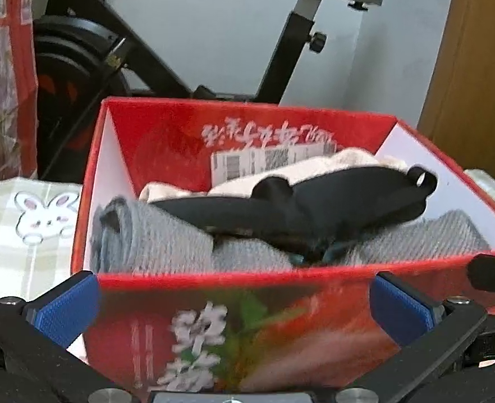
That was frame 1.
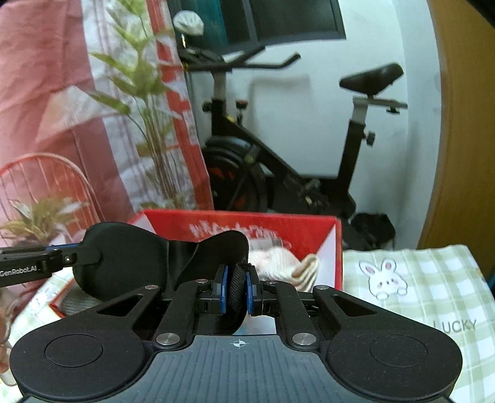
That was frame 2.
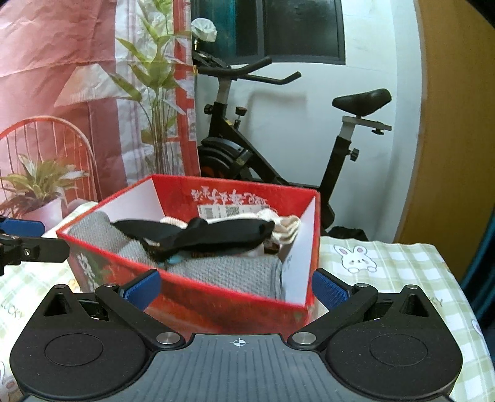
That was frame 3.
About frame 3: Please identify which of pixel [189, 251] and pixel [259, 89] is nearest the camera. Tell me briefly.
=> pixel [189, 251]
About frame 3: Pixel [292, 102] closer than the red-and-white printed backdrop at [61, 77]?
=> nope
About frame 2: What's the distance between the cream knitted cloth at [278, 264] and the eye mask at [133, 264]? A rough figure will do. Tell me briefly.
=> Roughly 149 mm in a straight line.
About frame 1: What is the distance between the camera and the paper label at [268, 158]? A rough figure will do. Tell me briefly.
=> Roughly 415 mm.
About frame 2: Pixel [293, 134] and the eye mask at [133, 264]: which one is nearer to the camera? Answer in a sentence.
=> I'd say the eye mask at [133, 264].
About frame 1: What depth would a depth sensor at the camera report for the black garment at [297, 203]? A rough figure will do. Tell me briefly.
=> 291 mm.
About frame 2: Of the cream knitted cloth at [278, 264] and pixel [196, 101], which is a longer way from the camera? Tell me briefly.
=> Pixel [196, 101], I'd say.
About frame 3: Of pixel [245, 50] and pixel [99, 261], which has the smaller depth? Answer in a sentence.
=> Pixel [99, 261] is in front.
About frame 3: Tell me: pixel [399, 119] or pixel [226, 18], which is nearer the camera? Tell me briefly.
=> Pixel [399, 119].
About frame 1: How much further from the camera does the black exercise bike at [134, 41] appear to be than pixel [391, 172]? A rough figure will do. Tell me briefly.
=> Approximately 624 mm.
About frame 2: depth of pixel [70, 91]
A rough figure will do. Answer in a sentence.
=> I'd estimate 450 mm.
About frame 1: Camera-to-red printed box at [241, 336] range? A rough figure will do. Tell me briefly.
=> 214 mm or so.
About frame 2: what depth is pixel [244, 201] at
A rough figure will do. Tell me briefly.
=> About 1123 mm from the camera.
